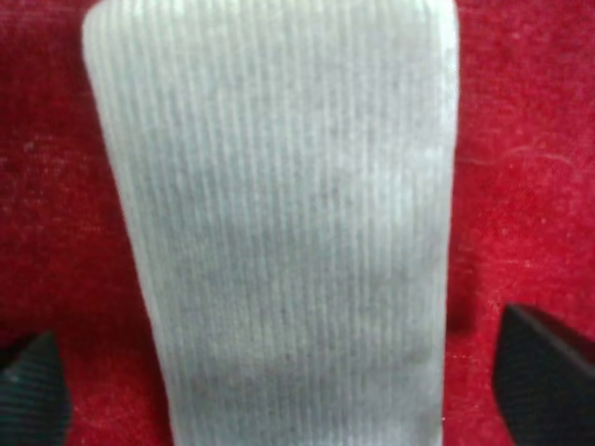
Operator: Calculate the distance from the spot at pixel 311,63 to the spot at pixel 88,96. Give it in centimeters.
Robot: 5.6 cm
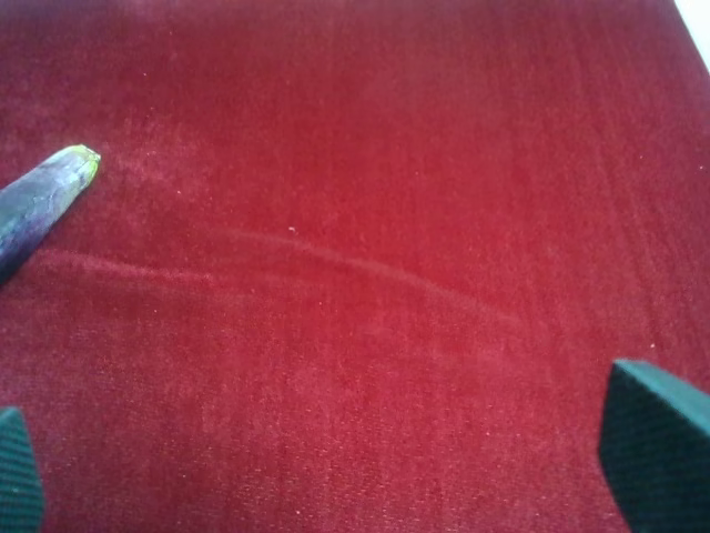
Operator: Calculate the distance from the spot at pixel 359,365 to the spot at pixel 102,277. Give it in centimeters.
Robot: 18.5 cm
